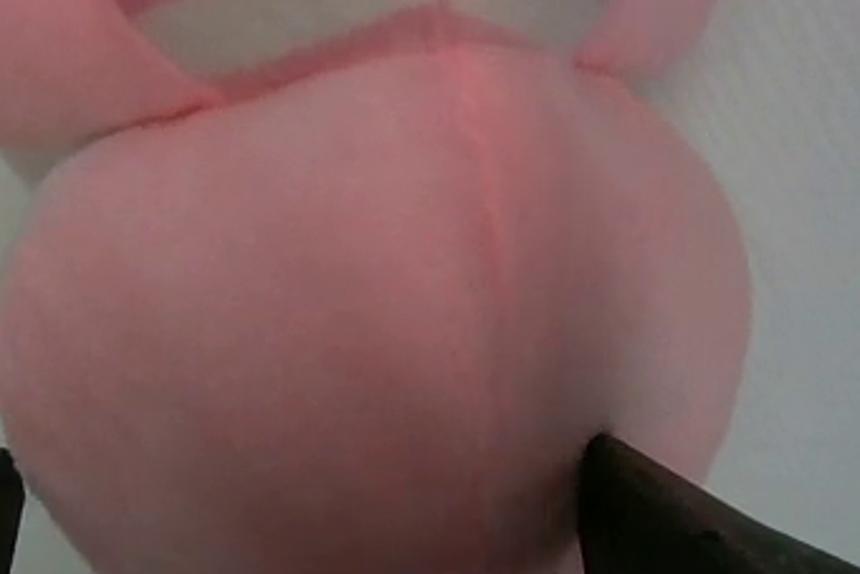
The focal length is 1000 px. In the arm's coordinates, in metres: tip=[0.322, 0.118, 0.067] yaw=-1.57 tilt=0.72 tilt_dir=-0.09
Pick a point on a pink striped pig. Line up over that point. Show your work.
Pink striped pig: pixel (370, 246)
Spot straight below the gripper: (293, 465)
Gap right in the picture ≈ 0.008 m
Gap up in the picture ≈ 0.034 m
Picture right, in the arm's axes = (cos(yaw), sin(yaw)) = (cos(-1.57), sin(-1.57)) = (0.001, -1.000)
Picture up, in the arm's axes = (-sin(yaw), cos(yaw)) = (1.000, 0.001)
Move = gap right × picture right + gap up × picture up = 0.008 × (0.001, -1.000) + 0.034 × (1.000, 0.001) = (0.034, -0.008) m
New position = tip + move = (0.322, 0.118) + (0.034, -0.008) = (0.356, 0.110) m
Length of the move = √(0.034² + (-0.008)²) = 0.035 m
Lined up before the move (within 0.02 m)? 0.035 ≥ 0.02, so no
